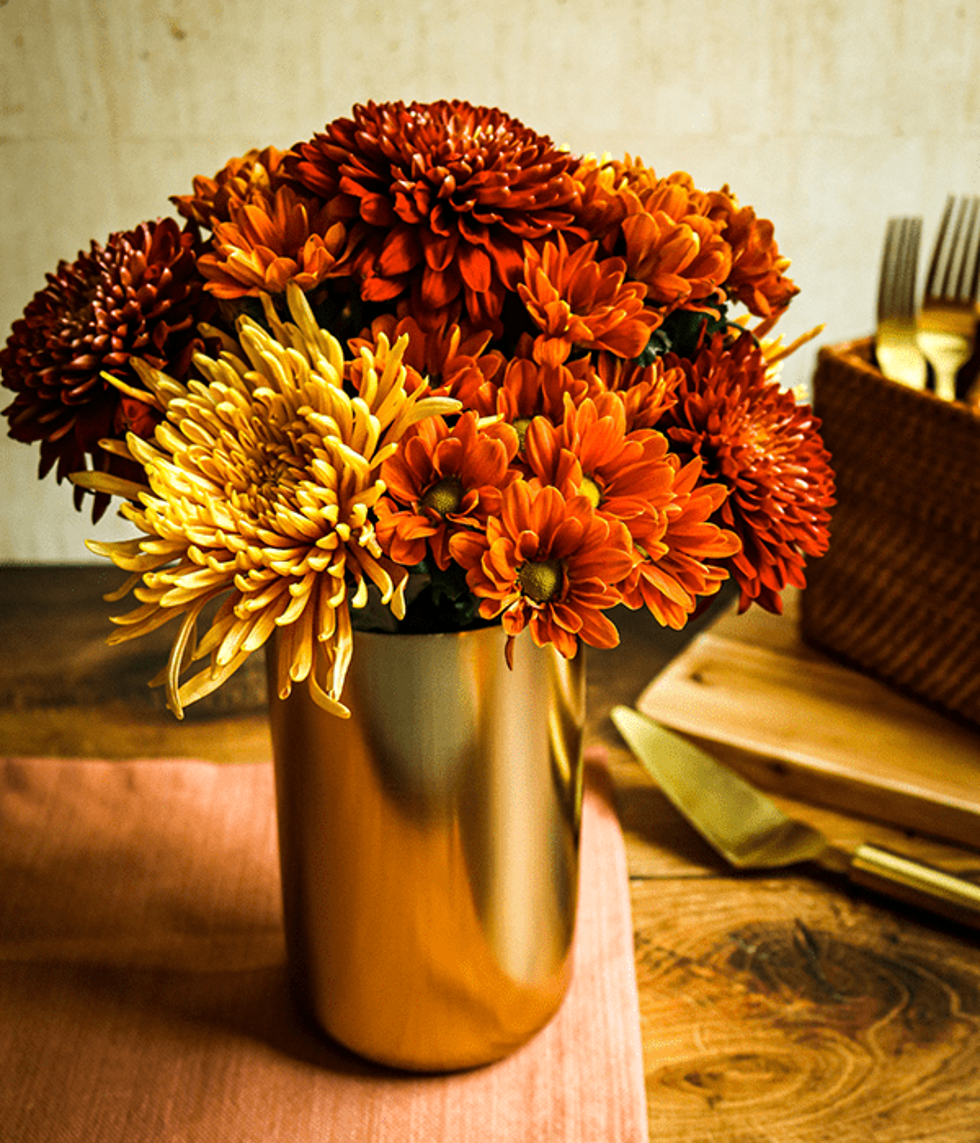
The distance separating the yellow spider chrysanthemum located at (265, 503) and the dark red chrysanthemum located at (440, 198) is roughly 11.0 cm.
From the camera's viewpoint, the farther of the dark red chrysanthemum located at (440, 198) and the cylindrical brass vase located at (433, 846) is the cylindrical brass vase.
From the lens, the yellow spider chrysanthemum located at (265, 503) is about 48.2 cm away.
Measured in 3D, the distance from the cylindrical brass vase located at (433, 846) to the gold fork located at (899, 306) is 44.9 cm.
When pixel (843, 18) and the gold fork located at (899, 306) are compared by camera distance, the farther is pixel (843, 18).
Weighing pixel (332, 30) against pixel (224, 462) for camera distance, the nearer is pixel (224, 462).
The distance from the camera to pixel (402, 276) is 50.2 cm.
